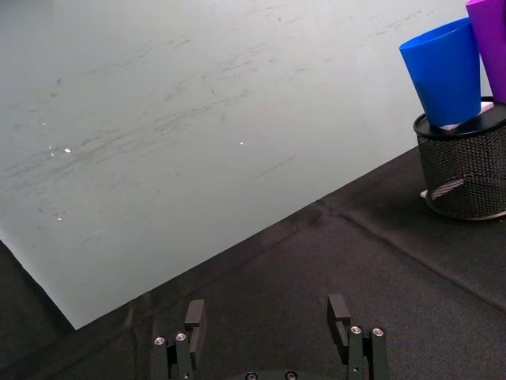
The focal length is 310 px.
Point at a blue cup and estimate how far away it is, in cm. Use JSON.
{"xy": [441, 57], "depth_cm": 25.9}
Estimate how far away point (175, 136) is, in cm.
65.1
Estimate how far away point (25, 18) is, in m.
0.52
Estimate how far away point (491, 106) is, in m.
0.29
